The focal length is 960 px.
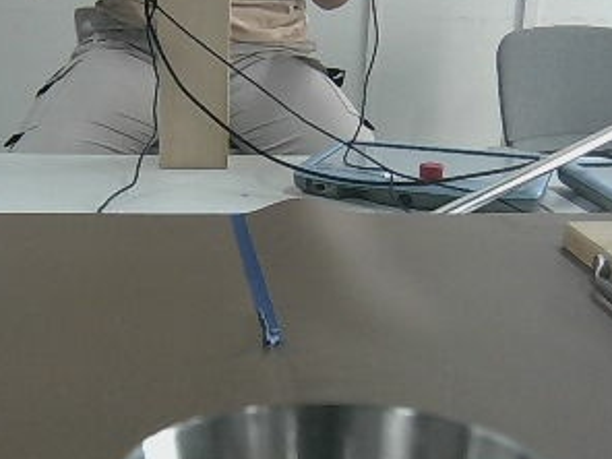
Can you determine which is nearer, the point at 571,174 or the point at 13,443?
the point at 13,443

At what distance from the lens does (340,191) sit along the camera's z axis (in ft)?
3.841

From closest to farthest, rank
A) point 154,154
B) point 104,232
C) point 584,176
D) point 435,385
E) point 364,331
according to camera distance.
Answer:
1. point 435,385
2. point 364,331
3. point 104,232
4. point 584,176
5. point 154,154

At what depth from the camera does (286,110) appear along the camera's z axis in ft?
5.213

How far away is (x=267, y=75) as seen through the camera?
1638mm

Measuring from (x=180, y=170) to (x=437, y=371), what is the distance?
86.7 cm

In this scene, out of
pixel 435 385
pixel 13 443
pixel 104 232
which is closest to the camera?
pixel 13 443

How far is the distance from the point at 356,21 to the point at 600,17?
2.234ft

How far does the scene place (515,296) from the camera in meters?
0.560

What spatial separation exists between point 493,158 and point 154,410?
0.955 m

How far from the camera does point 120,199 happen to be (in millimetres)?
1128

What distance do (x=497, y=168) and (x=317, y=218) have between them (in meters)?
0.540

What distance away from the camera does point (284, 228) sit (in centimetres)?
66.9

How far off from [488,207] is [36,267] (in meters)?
0.648

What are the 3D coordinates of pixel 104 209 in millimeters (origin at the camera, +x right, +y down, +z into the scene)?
(-230, -23, 1084)

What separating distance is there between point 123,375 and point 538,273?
285 mm

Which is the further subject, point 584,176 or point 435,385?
point 584,176

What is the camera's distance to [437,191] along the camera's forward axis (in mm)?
1115

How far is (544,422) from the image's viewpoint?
0.412 m

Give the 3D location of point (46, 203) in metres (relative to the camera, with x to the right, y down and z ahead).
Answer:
(-0.300, -0.030, 1.096)

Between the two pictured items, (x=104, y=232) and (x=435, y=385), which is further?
(x=104, y=232)

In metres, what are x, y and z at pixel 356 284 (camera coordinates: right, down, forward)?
(0.029, 0.032, 0.567)

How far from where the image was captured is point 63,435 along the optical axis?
37.9 cm
